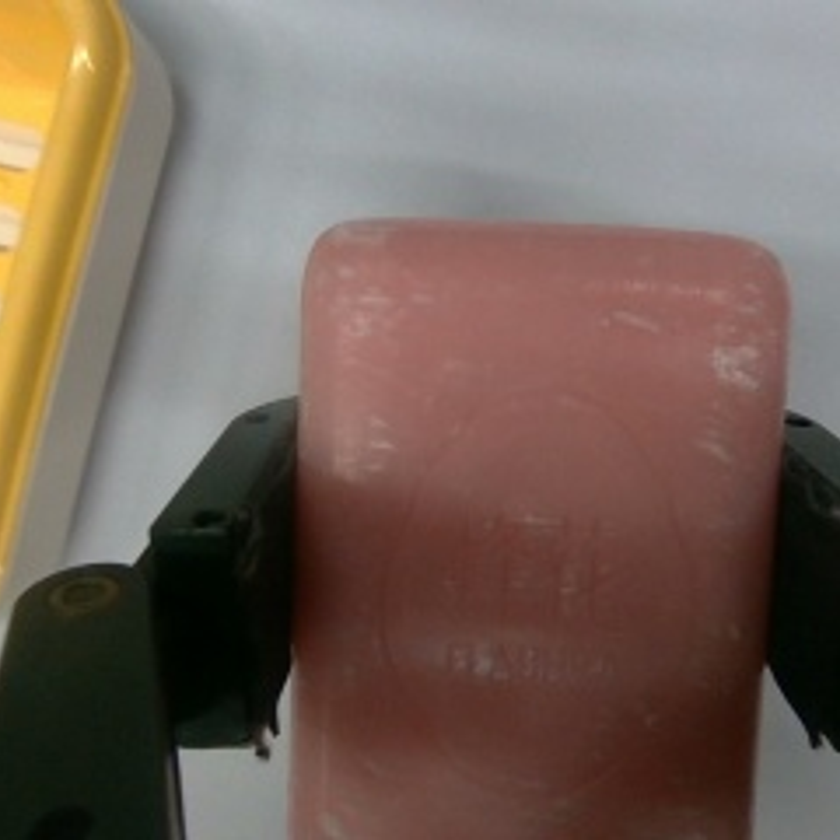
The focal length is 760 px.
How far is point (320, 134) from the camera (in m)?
0.17
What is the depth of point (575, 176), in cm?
16.1
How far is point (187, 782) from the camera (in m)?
0.16
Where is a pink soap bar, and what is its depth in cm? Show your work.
Location: (547, 358)
Edge pixels: (303, 528), (768, 541)
Span in the image = sqrt((768 - 303)**2 + (541 - 528)**2) = 465 px
True span ~ 4.4 cm
Distance from the camera = focal length * true span / span in the image = 760 * 4.4 / 465 = 7.2 cm
